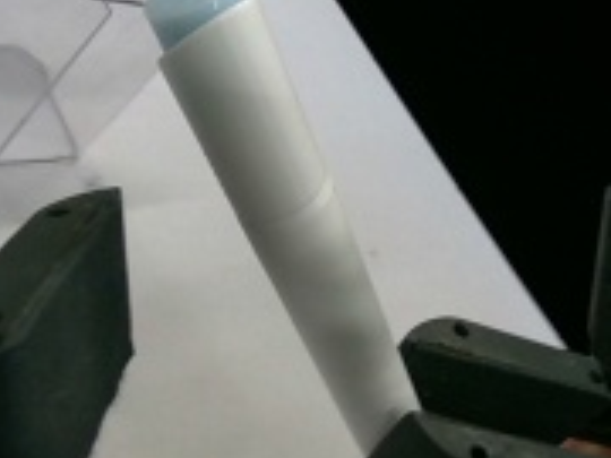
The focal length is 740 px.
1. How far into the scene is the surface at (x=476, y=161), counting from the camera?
~48.1 inches
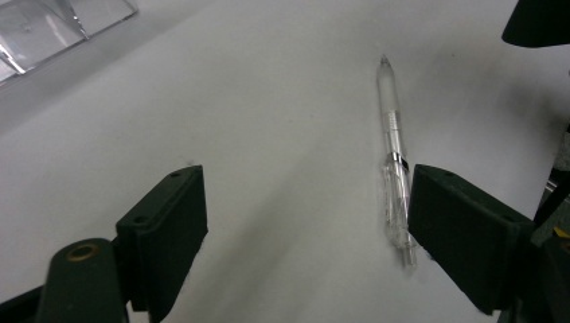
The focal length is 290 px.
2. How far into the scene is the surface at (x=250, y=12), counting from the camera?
~8.9 inches
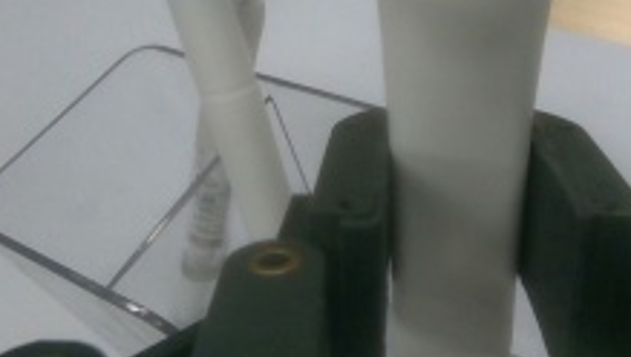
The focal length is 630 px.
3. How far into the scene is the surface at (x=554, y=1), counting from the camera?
~13.0 inches
